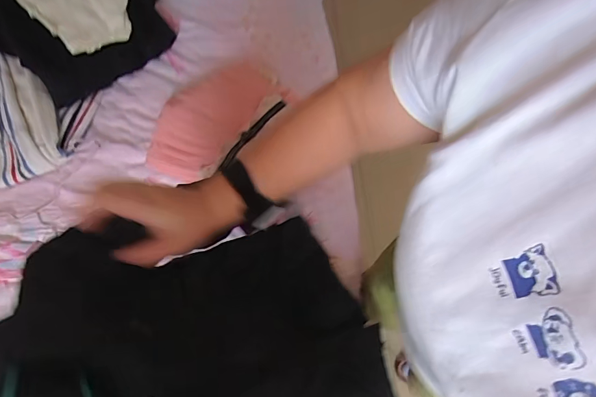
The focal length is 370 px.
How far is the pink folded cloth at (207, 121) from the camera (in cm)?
83.0
